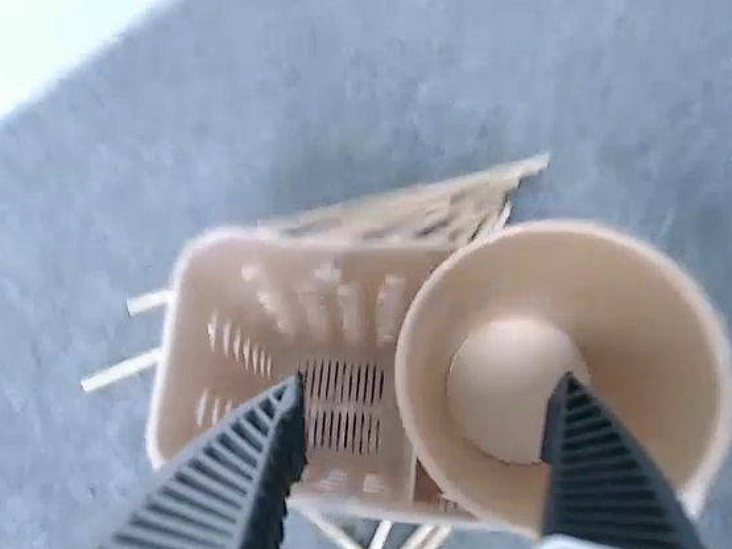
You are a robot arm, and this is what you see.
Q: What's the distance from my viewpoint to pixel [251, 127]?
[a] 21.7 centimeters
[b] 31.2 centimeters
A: b
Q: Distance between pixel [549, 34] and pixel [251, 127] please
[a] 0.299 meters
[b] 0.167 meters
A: b
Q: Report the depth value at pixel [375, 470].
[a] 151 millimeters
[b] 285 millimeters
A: b
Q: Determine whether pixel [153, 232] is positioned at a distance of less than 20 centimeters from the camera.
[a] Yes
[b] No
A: b
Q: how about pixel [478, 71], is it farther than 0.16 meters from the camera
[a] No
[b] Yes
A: b
